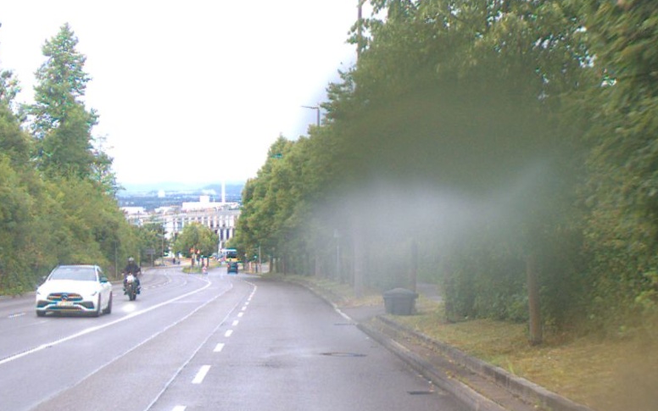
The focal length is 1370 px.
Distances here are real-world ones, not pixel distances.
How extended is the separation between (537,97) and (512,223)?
2.42 metres

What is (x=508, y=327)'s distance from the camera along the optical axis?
24107mm

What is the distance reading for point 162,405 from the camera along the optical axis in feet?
49.7

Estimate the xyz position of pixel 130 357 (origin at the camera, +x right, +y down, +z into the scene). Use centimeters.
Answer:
(-336, 244, 2301)

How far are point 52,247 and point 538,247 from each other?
60234 millimetres

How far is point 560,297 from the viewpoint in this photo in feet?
69.4

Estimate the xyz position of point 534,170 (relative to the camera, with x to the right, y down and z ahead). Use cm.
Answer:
(266, -43, 1782)

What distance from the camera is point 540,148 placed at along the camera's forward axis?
1933 cm

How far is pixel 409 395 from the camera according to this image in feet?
54.6

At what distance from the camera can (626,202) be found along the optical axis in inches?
405

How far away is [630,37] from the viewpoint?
9.36 m

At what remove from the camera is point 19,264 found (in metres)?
61.3

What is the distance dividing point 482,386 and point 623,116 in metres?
7.30

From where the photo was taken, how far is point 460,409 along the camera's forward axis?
595 inches

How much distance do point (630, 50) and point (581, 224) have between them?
350 inches

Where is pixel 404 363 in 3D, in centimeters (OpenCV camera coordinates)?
(122, 245, 2208)
